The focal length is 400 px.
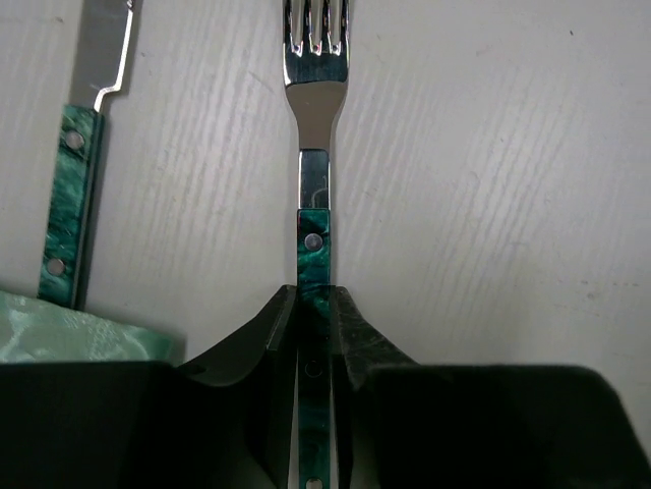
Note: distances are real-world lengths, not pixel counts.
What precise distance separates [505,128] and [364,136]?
0.053 metres

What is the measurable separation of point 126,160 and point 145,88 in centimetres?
2.8

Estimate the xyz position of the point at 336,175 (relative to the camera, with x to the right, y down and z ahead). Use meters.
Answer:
(0.003, -0.028, 0.149)

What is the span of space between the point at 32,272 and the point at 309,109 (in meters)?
0.119

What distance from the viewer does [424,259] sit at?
0.498 feet

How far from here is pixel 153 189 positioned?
14.8cm

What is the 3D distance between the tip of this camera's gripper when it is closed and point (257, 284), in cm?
2.1

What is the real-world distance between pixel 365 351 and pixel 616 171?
0.133 m

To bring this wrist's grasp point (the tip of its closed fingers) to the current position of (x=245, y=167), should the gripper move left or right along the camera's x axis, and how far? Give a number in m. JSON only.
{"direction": "left", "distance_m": 0.025}

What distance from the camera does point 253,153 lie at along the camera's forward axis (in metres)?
0.148

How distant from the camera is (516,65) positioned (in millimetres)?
148

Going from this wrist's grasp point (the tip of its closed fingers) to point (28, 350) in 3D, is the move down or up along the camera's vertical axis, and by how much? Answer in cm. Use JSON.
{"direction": "down", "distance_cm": 2.0}

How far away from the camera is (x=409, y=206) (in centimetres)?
15.0

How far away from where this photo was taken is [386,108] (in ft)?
0.486

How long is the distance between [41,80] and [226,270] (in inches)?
3.80

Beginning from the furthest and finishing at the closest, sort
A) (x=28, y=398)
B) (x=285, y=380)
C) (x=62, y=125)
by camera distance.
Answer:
(x=62, y=125)
(x=285, y=380)
(x=28, y=398)

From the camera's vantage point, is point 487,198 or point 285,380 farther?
point 487,198

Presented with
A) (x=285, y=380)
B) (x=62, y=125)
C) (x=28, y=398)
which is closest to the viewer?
(x=28, y=398)

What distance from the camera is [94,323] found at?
0.140m

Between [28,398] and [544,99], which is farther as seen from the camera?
[544,99]

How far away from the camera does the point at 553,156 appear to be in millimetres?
150

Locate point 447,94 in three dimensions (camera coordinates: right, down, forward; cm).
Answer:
(4.4, -5.8, 14.8)

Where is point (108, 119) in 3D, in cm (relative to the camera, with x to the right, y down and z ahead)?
(-8.1, -4.8, 14.6)

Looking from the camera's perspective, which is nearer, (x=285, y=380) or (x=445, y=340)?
(x=285, y=380)

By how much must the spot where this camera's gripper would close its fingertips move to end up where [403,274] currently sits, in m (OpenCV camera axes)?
(0.034, -0.007, 0.002)

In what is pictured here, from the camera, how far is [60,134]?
0.143 m

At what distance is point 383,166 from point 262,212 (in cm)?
4.8
